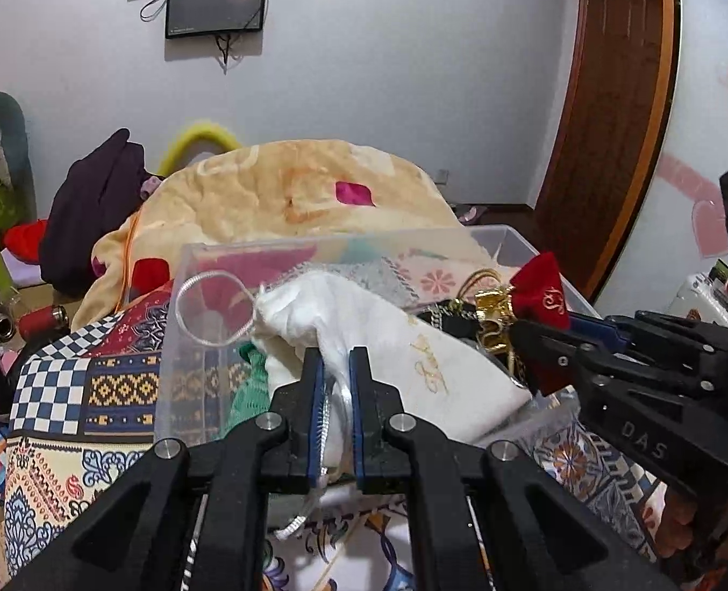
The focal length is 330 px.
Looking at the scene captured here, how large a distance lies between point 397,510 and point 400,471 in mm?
118

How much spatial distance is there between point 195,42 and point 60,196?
2.854ft

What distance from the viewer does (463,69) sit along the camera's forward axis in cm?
138.1

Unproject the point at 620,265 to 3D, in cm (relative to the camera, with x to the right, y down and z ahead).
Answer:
(108.1, -10.2, 107.7)

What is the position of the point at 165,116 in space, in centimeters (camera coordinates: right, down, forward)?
(-82.2, -74.4, 105.0)

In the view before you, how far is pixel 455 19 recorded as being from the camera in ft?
3.841

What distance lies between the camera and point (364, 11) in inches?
41.07

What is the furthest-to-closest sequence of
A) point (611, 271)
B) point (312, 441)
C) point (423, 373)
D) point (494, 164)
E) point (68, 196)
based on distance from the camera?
1. point (494, 164)
2. point (611, 271)
3. point (68, 196)
4. point (423, 373)
5. point (312, 441)

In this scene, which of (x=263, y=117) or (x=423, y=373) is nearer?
(x=423, y=373)

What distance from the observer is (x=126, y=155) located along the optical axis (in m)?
0.611

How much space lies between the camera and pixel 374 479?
6.6 cm

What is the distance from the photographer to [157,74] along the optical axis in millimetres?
914

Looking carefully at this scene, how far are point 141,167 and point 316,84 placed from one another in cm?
90.5

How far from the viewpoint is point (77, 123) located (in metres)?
0.860

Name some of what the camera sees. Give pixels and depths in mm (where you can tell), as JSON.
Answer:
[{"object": "patterned quilt", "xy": [71, 411], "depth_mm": 153}, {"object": "white drawstring pouch", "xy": [394, 352], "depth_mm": 138}, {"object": "clear plastic bin", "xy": [211, 256]}]

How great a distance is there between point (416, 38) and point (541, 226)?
1553 millimetres

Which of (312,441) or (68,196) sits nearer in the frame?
(312,441)

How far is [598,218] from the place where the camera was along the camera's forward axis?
1607 millimetres
